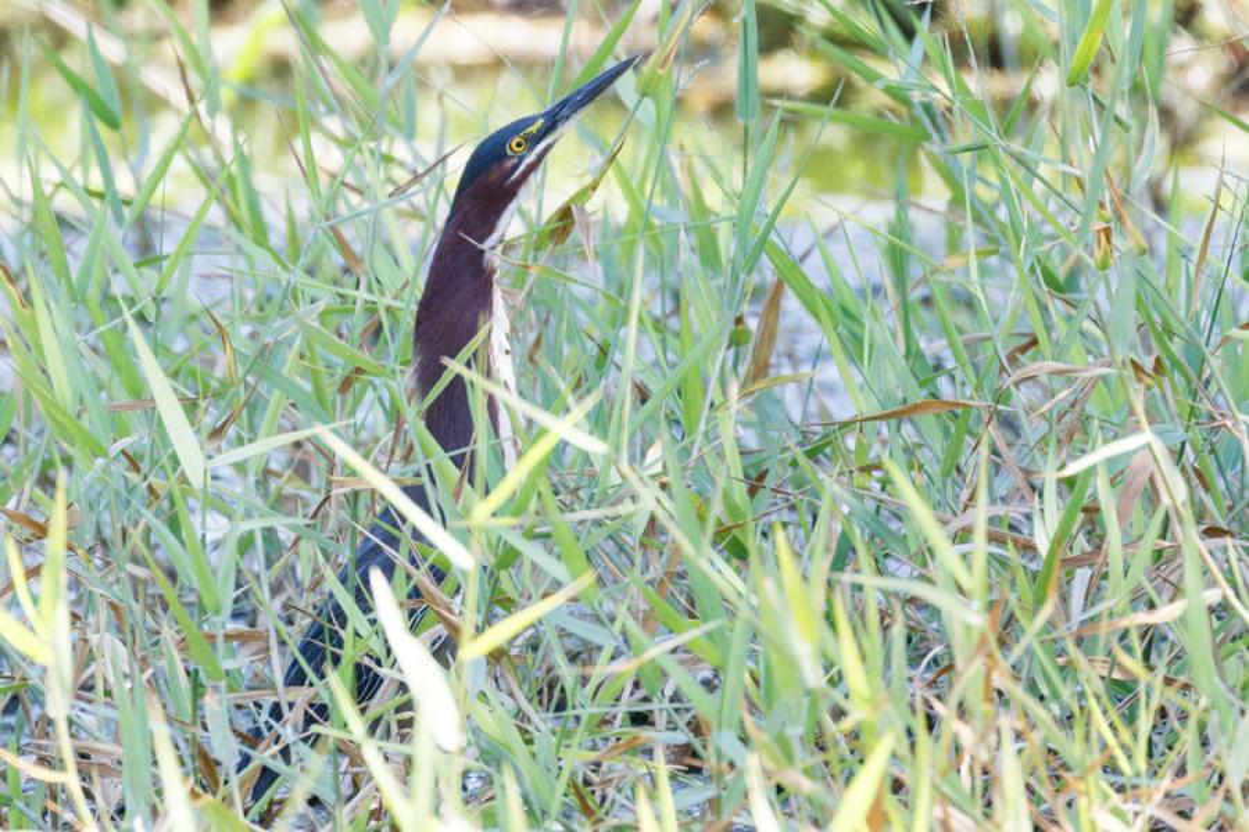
(1) What depth does the camera see the dry brown grass blade @ x=905, y=412 at? Answer in metres.
Solution: 1.02 m
(2) From where this photo was taken, how far away is the point at x=478, y=286? Answer in metres.
Solution: 1.28 m
(3) What distance separates the point at x=534, y=136 from the camera? Answer in metres.
Solution: 1.28 m
(4) Depth reading at the point at x=490, y=185? Answer in metres.
Solution: 1.28 m
